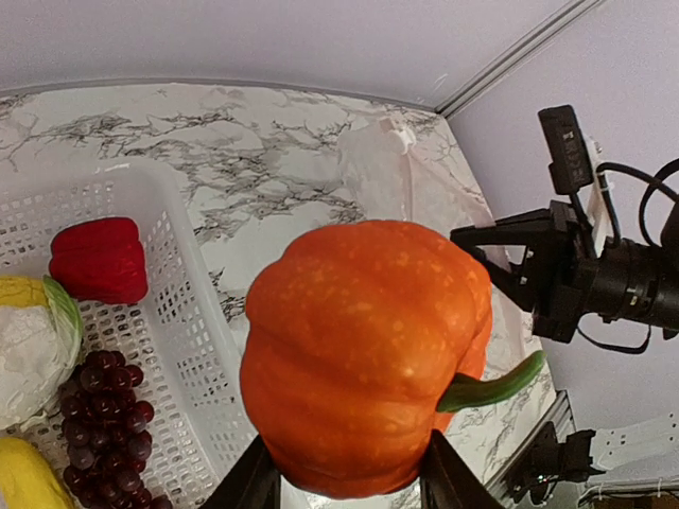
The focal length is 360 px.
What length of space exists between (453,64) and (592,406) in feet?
2.675

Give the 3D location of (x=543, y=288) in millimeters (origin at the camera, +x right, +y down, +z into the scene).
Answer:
(136, 19, 221)

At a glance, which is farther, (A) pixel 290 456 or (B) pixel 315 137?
(B) pixel 315 137

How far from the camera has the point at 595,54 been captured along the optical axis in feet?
1.675

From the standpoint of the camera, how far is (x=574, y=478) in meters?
0.439

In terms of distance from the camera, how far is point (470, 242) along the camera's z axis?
0.823ft

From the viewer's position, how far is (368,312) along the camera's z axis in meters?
0.070

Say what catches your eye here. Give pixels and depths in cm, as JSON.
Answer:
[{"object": "green stem", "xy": [487, 392], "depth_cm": 7.9}]

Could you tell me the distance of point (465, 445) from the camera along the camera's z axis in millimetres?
472

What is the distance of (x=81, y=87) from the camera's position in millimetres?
340

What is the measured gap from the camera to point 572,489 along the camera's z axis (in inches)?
23.33

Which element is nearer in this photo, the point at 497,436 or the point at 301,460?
the point at 301,460

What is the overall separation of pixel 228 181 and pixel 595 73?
0.703m

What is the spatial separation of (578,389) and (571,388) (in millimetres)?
19

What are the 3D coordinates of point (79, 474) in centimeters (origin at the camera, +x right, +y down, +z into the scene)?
(-21.1, 16.8, 19.3)

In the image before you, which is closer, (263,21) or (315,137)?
(263,21)

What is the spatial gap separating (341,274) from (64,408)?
0.881 feet

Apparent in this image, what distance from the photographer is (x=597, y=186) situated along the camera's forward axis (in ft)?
0.576
